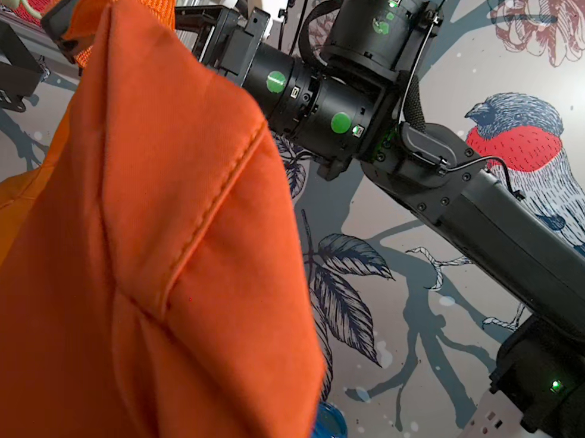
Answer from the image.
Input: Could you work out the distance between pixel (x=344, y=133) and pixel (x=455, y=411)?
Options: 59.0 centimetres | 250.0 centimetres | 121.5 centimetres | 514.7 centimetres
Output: 59.0 centimetres
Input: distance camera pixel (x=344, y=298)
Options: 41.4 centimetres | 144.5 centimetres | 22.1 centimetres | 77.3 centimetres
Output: 77.3 centimetres
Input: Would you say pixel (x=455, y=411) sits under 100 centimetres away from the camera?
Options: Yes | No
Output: Yes
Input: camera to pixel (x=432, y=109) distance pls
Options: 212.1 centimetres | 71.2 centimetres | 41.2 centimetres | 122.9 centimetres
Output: 71.2 centimetres
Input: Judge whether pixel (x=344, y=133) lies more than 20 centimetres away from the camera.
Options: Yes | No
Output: Yes
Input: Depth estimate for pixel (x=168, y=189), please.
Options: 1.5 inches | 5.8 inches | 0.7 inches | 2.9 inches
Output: 2.9 inches
